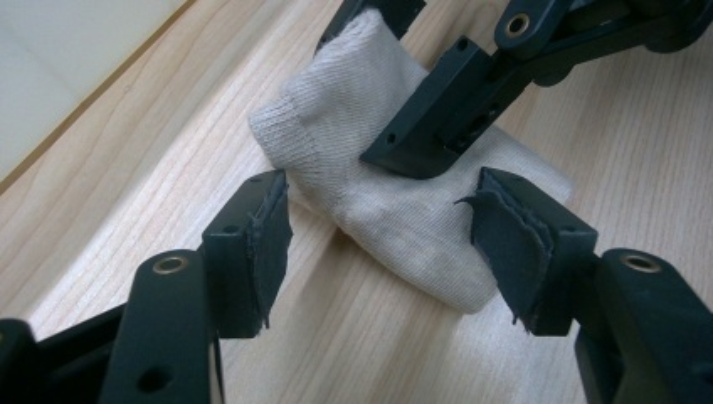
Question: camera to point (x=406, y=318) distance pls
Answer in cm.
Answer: I'd say 11.3 cm.

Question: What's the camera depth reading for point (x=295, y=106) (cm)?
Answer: About 8.3 cm from the camera.

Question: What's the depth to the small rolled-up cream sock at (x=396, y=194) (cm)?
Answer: About 9.2 cm.

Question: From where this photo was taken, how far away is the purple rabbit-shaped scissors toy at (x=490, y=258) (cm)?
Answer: This image doesn't seem to have a purple rabbit-shaped scissors toy in it.

